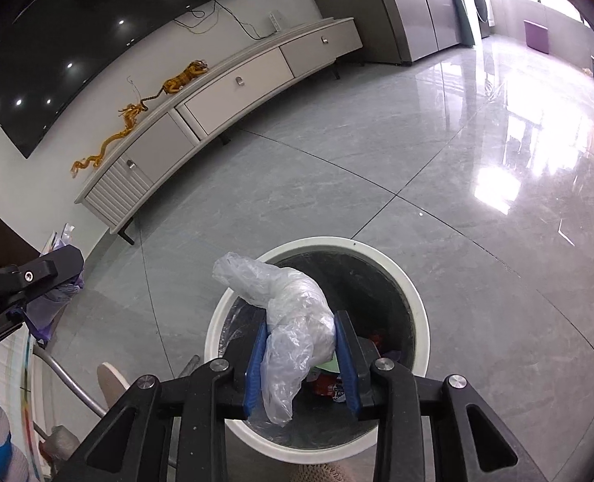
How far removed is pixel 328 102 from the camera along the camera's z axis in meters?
1.11

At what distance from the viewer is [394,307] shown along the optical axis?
25.8 centimetres

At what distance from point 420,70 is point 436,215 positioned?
3.747ft

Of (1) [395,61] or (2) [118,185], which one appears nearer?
(2) [118,185]

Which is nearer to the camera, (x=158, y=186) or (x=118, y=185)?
(x=118, y=185)

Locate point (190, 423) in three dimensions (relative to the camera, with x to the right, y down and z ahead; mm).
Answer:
(-27, 45, 45)

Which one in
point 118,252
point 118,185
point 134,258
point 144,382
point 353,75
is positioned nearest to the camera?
point 144,382

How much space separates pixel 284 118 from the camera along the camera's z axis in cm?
116.5

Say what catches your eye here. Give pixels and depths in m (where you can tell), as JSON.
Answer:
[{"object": "bin", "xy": [419, 310], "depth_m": 0.208}, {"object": "clear bag", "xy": [292, 318]}, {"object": "floor", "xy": [465, 217], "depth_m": 0.515}]

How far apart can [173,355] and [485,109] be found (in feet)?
4.87

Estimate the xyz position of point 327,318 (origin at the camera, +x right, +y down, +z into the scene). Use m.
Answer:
(0.013, 0.034, 0.104)

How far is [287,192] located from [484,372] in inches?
29.30

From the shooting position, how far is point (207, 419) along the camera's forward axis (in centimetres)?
4.8

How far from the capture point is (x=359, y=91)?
108.4 centimetres

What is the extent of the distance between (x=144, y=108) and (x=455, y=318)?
1.49 meters

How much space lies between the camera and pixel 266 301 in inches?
4.82

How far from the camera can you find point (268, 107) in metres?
1.34

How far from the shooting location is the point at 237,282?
0.14 m
